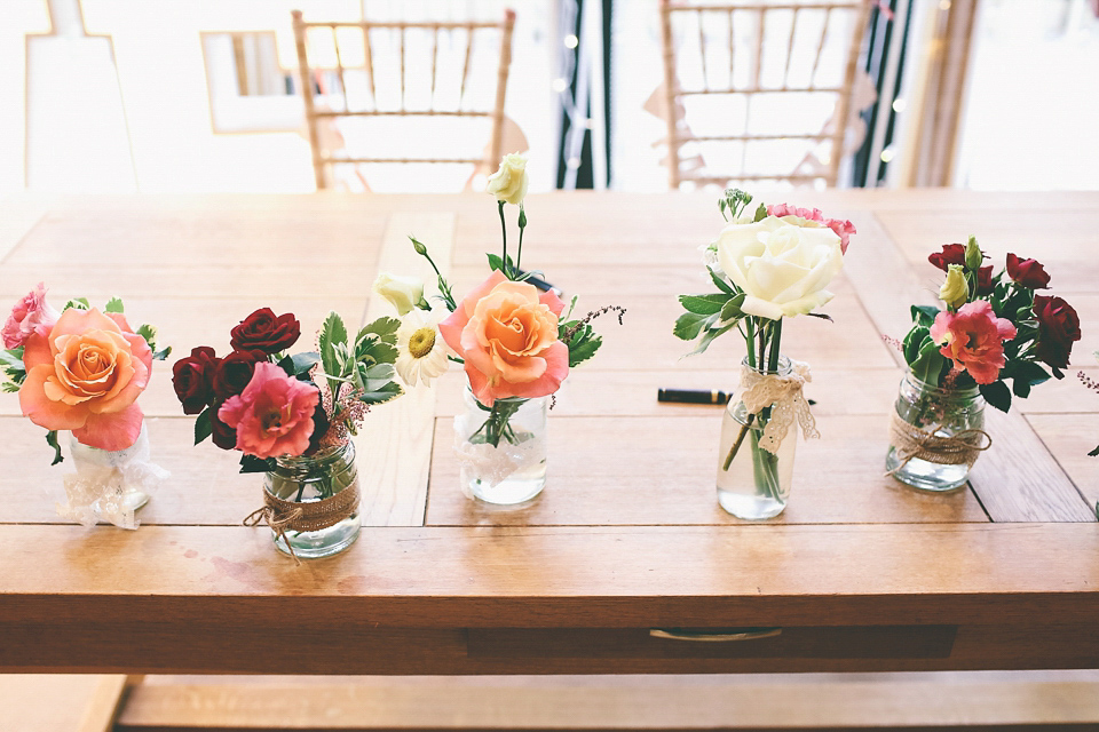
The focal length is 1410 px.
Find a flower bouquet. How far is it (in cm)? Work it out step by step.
Position in the image: (505, 357)
Edges: (505, 504), (508, 154)
Size in pixels = √((508 - 505)² + (504 - 154)²) = 350 px
True size ≈ 25.4 cm
Depth = focal length × true size / size in pixels = 1410 × 25.4 / 350 = 102.3 cm
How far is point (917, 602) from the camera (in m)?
1.10
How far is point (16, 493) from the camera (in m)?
1.20
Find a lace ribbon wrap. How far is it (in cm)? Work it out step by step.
Position in the image: (110, 483)
Edges: (57, 514), (150, 460)
Size in pixels = √((150 - 57)² + (514 - 460)²) = 108 px
True size ≈ 8.7 cm
Depth = focal length × true size / size in pixels = 1410 × 8.7 / 108 = 113.6 cm
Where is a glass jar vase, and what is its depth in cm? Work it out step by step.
Position in the image: (753, 460)
Edges: (751, 519), (759, 368)
Size in pixels = √((759 - 751)² + (519 - 368)²) = 151 px
True size ≈ 12.2 cm
Depth = focal length × true size / size in pixels = 1410 × 12.2 / 151 = 113.9 cm
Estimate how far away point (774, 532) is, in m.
1.15
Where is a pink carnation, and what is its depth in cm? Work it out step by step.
Position in the image: (271, 413)
Edges: (237, 438), (311, 386)
Size in pixels = √((311 - 237)² + (438 - 386)²) = 90 px
True size ≈ 6.3 cm
Depth = focal length × true size / size in pixels = 1410 × 6.3 / 90 = 98.7 cm
